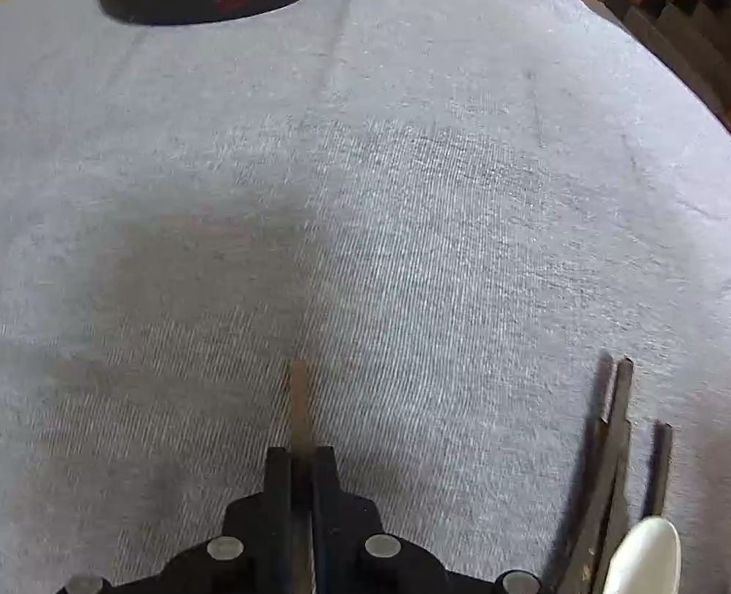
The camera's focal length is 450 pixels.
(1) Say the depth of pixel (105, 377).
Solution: 0.104 metres
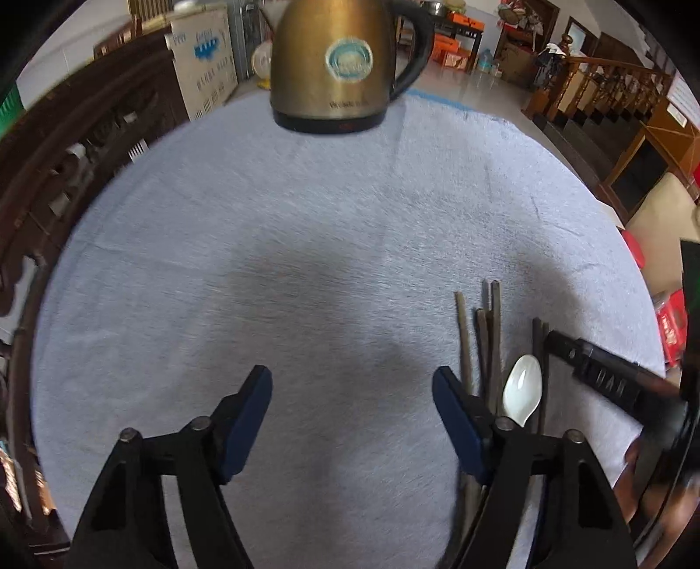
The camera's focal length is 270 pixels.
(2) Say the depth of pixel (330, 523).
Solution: 0.111 metres
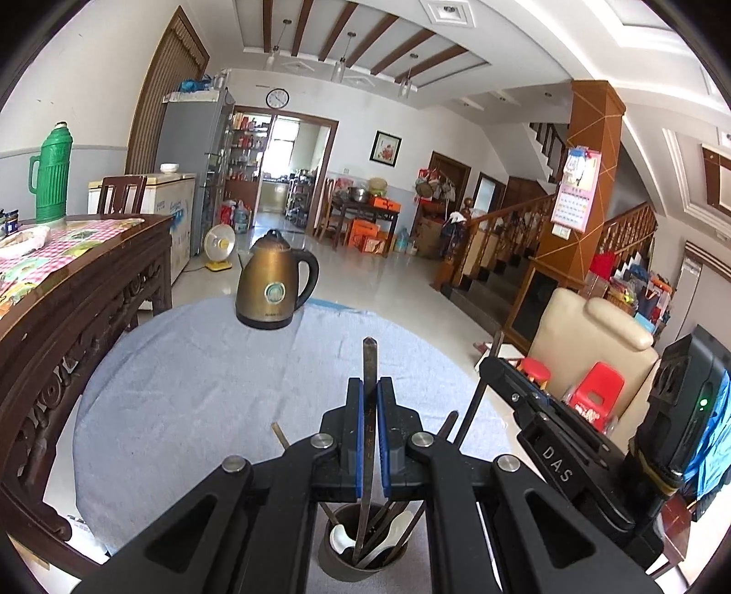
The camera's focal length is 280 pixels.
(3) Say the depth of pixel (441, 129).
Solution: 4.308 metres
